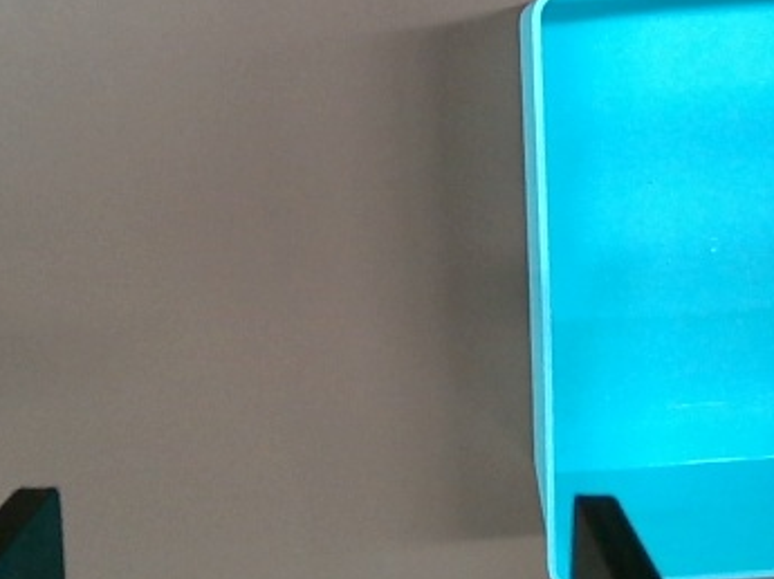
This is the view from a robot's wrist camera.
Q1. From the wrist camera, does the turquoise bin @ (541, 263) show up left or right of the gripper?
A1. Right

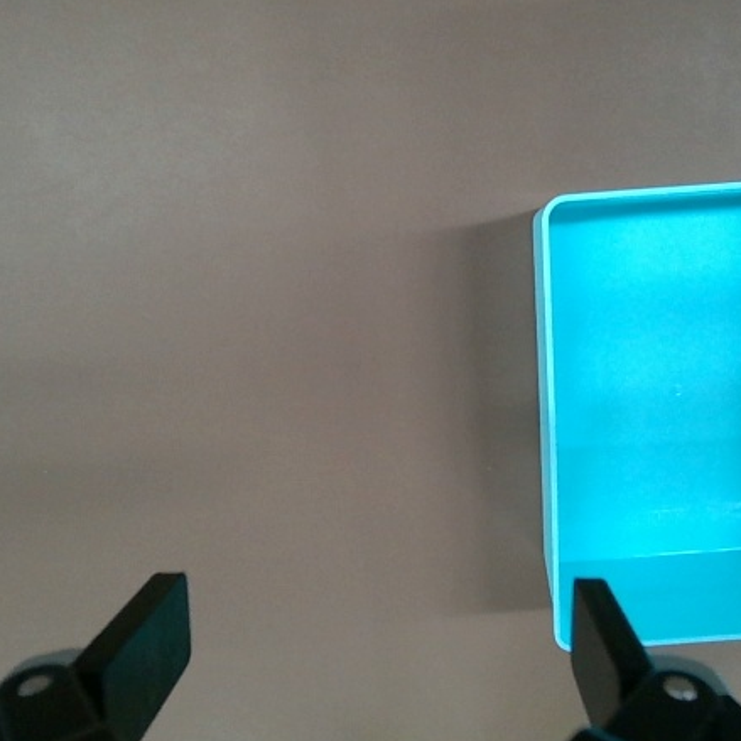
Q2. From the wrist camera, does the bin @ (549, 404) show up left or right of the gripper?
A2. Right

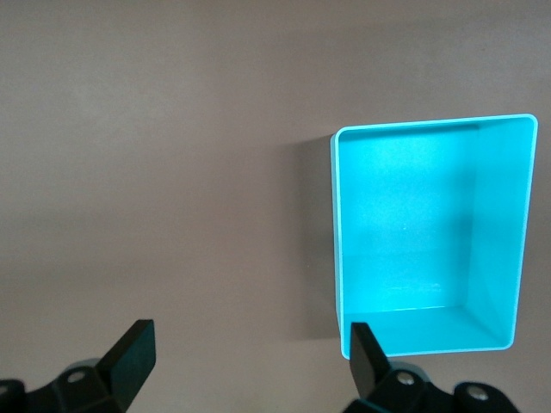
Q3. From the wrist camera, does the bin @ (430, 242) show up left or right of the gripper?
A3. Right

